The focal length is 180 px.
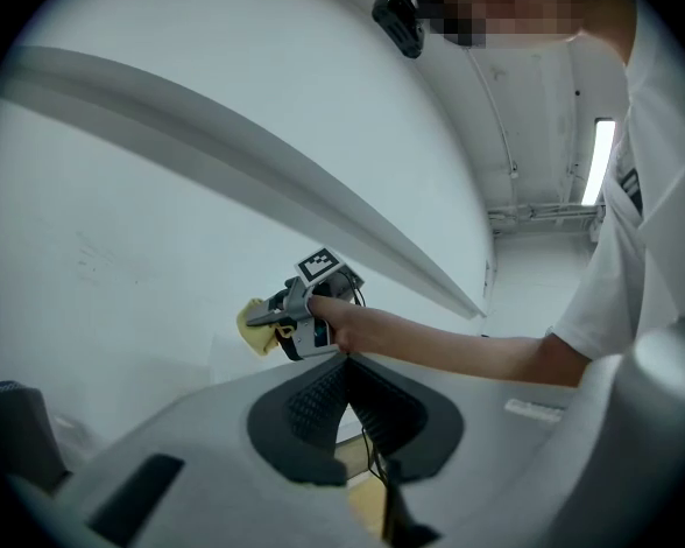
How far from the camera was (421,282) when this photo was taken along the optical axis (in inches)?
45.06

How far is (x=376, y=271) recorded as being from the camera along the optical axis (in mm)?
864

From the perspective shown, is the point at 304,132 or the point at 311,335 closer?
the point at 311,335

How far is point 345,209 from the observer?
64.1cm

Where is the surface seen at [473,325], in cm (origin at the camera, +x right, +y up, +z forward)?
(183.2, -73.4, 208.4)

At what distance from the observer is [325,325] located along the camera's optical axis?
216 mm

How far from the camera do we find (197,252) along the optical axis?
40.8 cm

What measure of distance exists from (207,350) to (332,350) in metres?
0.46

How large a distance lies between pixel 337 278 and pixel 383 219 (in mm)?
487

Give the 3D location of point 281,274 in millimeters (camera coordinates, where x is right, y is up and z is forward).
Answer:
(-204, -2, 567)

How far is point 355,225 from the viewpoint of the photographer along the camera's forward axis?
2.421 ft

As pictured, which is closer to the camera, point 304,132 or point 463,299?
point 304,132

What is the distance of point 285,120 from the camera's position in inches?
14.98

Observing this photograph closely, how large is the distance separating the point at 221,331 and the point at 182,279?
18.7cm

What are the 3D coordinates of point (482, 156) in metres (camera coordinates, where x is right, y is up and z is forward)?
(1.546, 1.282, 1.402)

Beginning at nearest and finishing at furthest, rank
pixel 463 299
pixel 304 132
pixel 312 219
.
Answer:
pixel 304 132 → pixel 312 219 → pixel 463 299

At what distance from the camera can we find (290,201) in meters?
0.59

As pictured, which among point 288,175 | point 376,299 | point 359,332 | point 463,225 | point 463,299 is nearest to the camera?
point 359,332

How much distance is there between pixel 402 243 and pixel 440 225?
396 mm

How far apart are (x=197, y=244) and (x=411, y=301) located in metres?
1.11

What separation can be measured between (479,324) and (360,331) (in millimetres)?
3054

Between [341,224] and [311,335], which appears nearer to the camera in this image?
[311,335]

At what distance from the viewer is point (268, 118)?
34.6 cm
